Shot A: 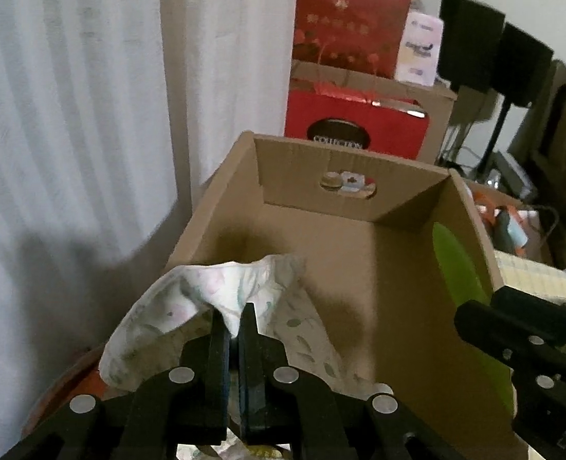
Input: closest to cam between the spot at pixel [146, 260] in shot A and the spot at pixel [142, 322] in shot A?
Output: spot at pixel [142, 322] in shot A
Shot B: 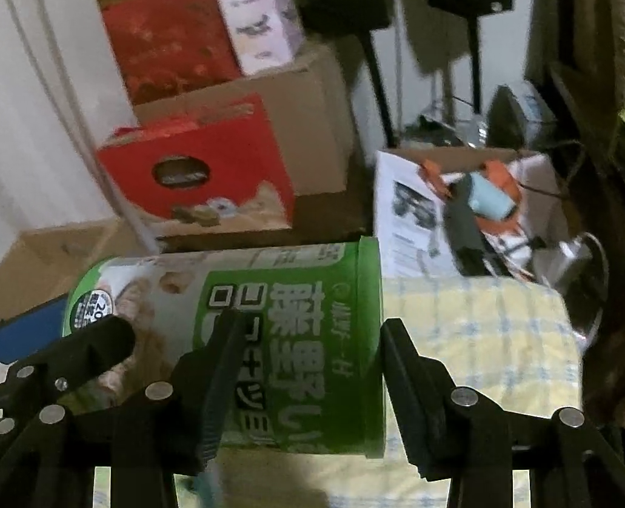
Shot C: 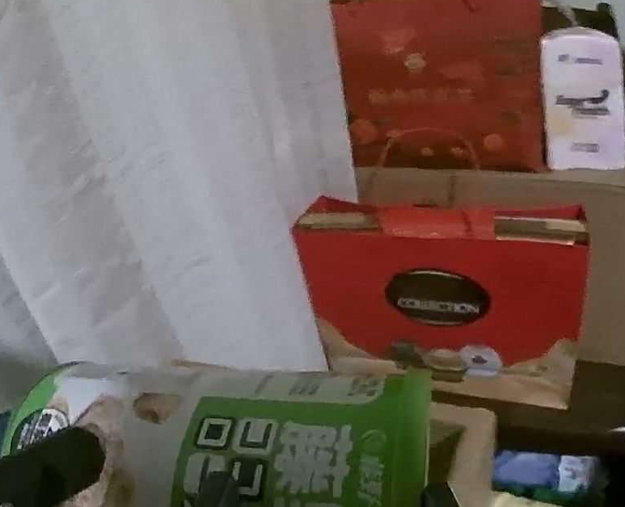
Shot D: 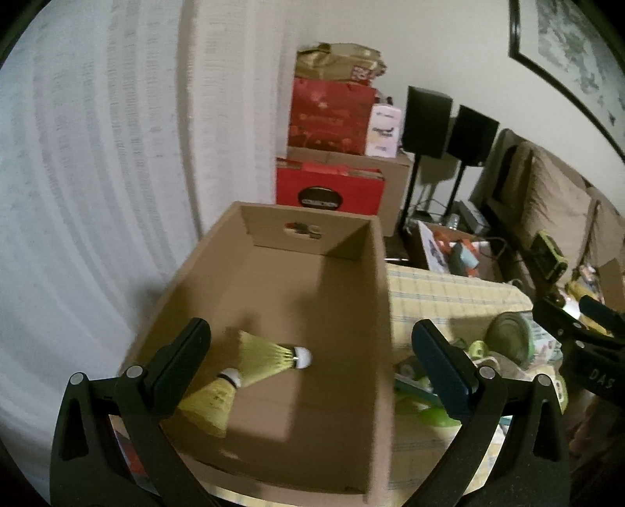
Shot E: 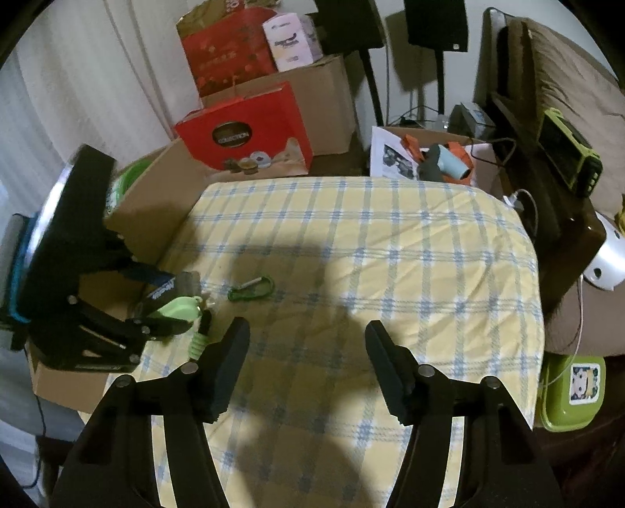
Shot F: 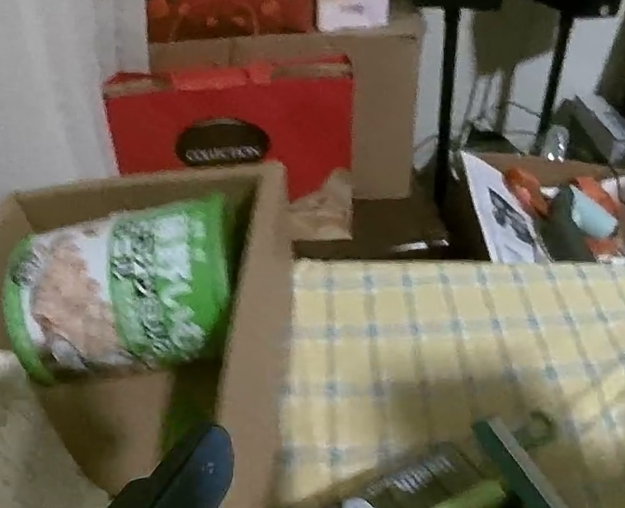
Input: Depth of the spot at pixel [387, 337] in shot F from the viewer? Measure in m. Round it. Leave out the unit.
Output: 0.34
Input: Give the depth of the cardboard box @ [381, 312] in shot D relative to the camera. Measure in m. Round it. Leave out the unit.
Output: 0.22
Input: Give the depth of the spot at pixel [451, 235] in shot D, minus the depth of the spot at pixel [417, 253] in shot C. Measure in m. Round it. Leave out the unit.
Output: 0.26
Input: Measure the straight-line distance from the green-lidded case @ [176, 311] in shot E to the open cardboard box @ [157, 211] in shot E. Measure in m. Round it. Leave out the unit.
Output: 0.16
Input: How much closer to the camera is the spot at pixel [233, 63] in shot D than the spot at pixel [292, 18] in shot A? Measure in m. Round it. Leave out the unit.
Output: 0.08
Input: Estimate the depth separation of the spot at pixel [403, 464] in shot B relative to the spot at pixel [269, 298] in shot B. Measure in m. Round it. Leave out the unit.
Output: 0.10
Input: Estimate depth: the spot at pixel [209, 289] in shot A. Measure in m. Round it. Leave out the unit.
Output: 0.11
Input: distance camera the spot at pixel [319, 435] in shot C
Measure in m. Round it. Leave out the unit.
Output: 0.12
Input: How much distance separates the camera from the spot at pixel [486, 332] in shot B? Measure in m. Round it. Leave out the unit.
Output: 0.28
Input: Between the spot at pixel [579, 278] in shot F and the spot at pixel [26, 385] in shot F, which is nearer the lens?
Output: spot at pixel [26, 385] in shot F
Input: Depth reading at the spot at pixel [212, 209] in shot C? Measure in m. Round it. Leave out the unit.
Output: 0.40
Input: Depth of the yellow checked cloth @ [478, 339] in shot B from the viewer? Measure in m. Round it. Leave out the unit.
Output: 0.27
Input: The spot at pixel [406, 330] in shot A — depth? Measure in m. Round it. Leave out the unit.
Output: 0.26
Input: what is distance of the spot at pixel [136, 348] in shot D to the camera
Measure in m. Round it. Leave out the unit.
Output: 0.17
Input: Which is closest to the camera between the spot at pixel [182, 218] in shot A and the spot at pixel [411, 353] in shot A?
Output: spot at pixel [411, 353] in shot A
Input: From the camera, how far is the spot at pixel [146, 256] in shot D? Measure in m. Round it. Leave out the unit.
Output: 0.33
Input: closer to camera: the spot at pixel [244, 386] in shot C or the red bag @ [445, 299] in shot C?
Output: spot at pixel [244, 386] in shot C
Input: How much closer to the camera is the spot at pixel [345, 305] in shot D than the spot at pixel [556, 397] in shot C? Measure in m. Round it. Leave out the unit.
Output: 0.19
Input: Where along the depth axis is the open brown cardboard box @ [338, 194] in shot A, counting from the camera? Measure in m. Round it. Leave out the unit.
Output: 0.34
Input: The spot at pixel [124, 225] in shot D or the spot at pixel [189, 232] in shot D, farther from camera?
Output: spot at pixel [189, 232] in shot D
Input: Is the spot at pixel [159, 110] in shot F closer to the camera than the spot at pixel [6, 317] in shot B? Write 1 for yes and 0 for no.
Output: 0
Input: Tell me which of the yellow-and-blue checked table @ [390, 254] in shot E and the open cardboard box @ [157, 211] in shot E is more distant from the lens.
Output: open cardboard box
